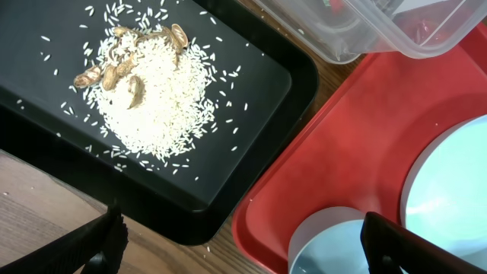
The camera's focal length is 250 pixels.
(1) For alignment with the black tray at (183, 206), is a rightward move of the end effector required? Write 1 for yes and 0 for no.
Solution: 0
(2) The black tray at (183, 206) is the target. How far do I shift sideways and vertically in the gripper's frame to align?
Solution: 0.059 m to the left, then 0.096 m down
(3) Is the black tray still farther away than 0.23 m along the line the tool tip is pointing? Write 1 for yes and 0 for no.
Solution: 0
